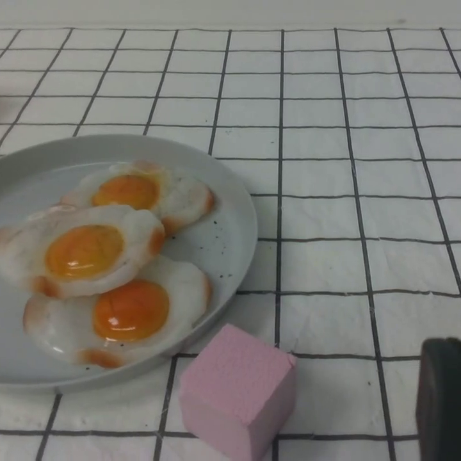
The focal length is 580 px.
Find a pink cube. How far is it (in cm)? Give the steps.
Pixel: (238, 380)
Opposite edges: (192, 363), (284, 422)
Span in pixels = sqrt((284 - 192)^2 + (422 - 363)^2) = 109 px
Physical span: about 4.5 cm
Distance = focal length * physical span / span in pixels = 580 * 4.5 / 109 = 23.9 cm
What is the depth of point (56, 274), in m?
0.282
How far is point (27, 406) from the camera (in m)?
0.253
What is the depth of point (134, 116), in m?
0.424
